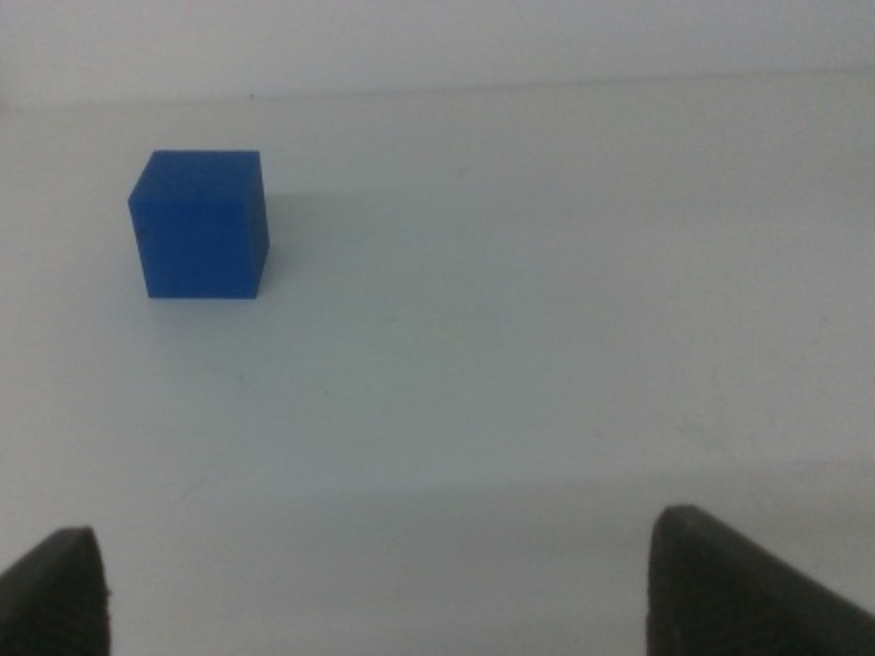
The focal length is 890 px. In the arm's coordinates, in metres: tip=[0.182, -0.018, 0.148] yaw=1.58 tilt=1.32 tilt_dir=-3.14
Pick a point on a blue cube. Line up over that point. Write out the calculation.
Blue cube: at (196, 199)
Going straight down, the gripper lands: below the image
Gap right in the image ≈ -0.068 m
Gap up in the image ≈ 0.255 m
Image right, in the arm's axes = (cos(yaw), sin(yaw)) = (cos(1.58), sin(1.58)) = (-0.009, 1.000)
Image up, in the arm's axes = (-sin(yaw), cos(yaw)) = (-1.000, -0.009)
Move = gap right × image right + gap up × image up = -0.068 × (-0.009, 1.000) + 0.255 × (-1.000, -0.009) = (-0.254, -0.070) m
Goal = tip + move = (0.182, -0.018) + (-0.254, -0.070) = (-0.072, -0.088) m
Distance to move = √((-0.254)² + (-0.070)²) = 0.263 m
Lined up already (within 0.02 m)? 0.263 ≥ 0.02, so no
